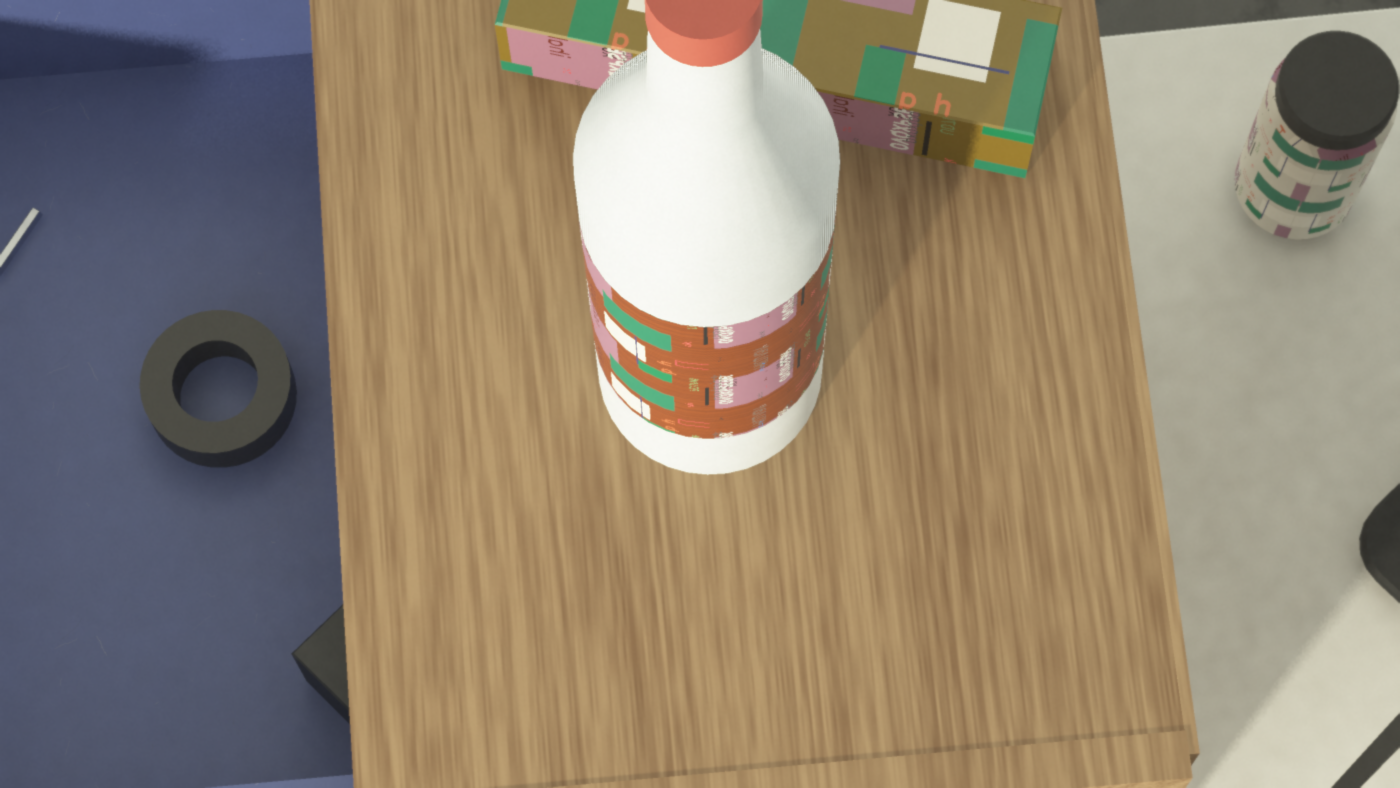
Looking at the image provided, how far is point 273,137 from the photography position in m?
1.245

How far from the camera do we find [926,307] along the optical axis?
109.7cm

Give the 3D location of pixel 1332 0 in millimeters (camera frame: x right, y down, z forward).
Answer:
(520, -323, 2638)

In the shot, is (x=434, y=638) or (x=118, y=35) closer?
(x=434, y=638)

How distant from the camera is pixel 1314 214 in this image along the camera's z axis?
5.219ft

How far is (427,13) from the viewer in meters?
1.133

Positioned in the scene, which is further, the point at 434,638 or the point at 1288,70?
the point at 1288,70

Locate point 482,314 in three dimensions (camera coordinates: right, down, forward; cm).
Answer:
(-7.4, -2.7, 109.8)

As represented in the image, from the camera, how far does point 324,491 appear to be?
3.937 feet

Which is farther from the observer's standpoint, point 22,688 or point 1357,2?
point 1357,2

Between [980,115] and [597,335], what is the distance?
0.159 meters

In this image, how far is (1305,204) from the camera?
5.180ft

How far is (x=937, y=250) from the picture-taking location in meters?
1.104

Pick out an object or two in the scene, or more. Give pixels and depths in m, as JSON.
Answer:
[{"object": "box", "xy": [854, 58], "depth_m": 1.084}, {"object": "bottle", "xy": [707, 238], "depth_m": 0.889}]

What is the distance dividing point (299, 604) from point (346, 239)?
15.6 centimetres

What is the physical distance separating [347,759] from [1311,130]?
595mm

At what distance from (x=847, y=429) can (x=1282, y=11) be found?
5.389ft

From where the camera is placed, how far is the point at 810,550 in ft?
3.513
